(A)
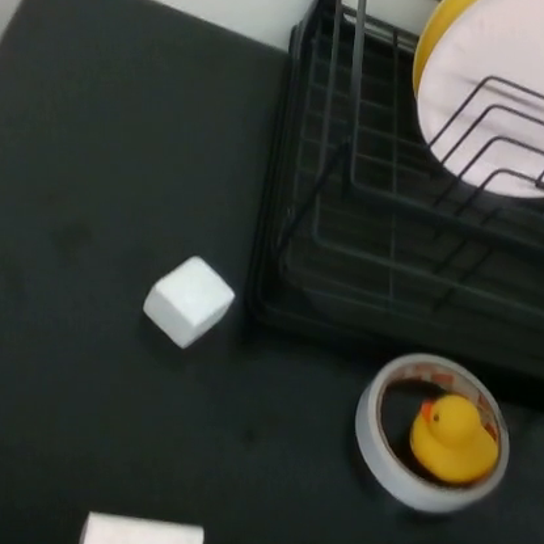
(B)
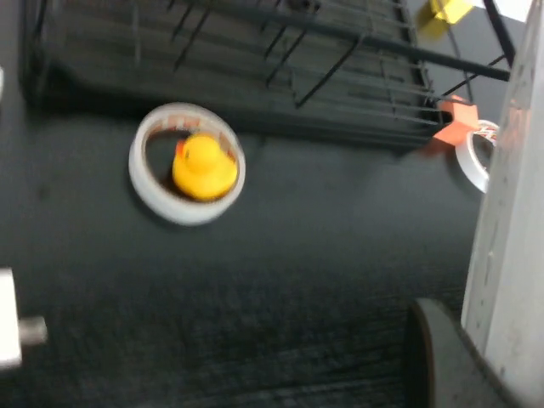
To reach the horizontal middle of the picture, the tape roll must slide right.
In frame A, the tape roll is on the right.
